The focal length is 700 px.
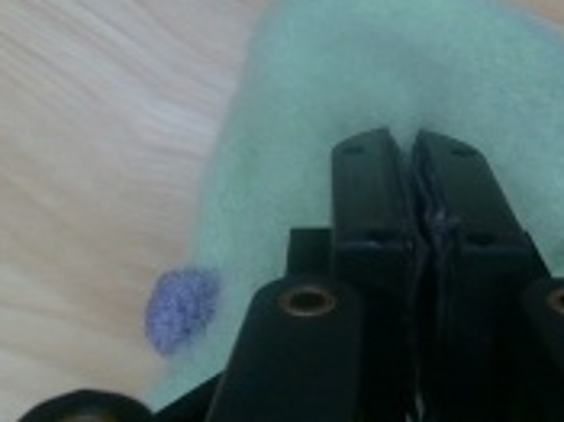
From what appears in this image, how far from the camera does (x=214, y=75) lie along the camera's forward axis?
0.687 feet

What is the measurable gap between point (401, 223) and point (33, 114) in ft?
0.508

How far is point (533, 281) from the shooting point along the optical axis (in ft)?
0.255

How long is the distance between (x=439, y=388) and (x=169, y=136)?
0.457ft

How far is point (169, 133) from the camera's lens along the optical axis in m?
0.204

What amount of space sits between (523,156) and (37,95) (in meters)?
0.143

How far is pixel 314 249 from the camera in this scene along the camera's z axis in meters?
0.093

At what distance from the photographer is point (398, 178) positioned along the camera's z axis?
9.5 cm

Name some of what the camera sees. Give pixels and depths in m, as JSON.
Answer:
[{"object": "pale green mitten", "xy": [407, 62], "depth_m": 0.146}]

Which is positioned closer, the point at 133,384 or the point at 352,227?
the point at 352,227

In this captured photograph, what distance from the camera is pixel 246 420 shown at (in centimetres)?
5.8

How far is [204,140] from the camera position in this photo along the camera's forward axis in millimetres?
203

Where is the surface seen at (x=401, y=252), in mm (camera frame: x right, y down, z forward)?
(13, 5, 79)

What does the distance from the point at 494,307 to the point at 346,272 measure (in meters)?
0.017

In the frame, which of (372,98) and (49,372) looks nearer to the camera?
(372,98)

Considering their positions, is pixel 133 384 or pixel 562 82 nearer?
pixel 562 82

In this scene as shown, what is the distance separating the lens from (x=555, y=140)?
0.140 metres

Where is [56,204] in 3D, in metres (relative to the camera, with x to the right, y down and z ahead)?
(-0.062, -0.002, 0.198)
